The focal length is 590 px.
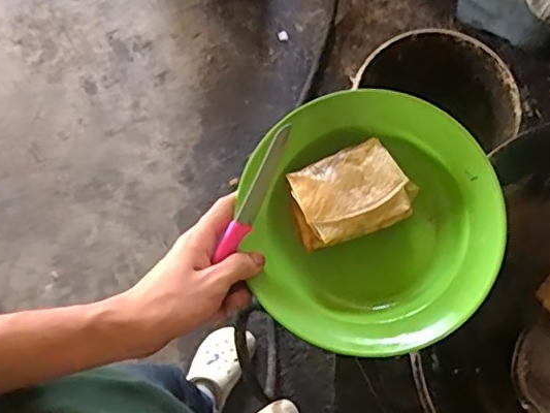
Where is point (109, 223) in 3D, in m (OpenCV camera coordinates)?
(-0.435, 0.045, 1.568)

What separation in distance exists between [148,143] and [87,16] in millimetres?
432

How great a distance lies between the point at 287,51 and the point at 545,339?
1161 millimetres

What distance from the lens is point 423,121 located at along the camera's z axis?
499mm

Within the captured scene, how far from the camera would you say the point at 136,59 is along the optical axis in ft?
5.34

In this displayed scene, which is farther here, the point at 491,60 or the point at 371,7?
the point at 371,7

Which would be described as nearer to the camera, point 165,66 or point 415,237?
point 415,237

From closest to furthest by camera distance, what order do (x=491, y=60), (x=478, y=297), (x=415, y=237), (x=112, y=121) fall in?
(x=478, y=297), (x=415, y=237), (x=491, y=60), (x=112, y=121)

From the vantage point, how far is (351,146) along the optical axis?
19.80 inches

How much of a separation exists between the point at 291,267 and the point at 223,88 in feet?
4.02

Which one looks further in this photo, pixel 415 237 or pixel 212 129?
pixel 212 129

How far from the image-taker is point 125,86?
161.4 centimetres

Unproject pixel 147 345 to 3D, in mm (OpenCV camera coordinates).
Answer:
(-91, 99, 423)

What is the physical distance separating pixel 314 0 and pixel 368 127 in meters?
1.27

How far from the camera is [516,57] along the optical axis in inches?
65.18

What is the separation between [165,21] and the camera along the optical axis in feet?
5.55

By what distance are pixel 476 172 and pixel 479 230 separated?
0.162 feet

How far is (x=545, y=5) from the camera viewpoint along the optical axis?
1311mm

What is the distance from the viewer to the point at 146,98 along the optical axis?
1594 mm

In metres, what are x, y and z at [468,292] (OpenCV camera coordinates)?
(0.154, 0.068, 0.465)

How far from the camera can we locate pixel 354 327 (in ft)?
1.55

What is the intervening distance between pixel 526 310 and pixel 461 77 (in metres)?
0.67

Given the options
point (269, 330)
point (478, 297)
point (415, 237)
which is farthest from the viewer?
point (269, 330)
